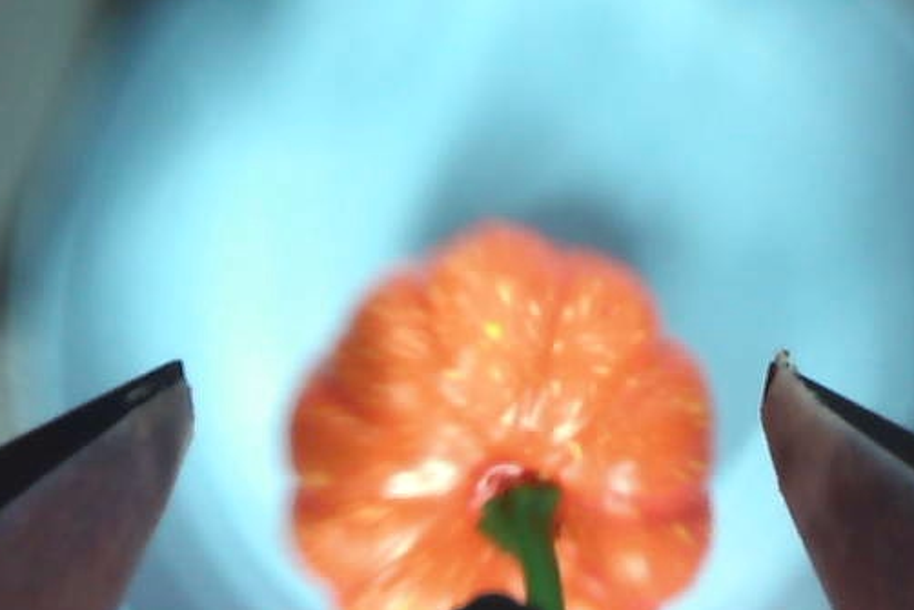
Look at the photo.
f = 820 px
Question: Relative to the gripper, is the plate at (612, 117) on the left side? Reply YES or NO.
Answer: NO.

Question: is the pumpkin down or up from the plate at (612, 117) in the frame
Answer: down

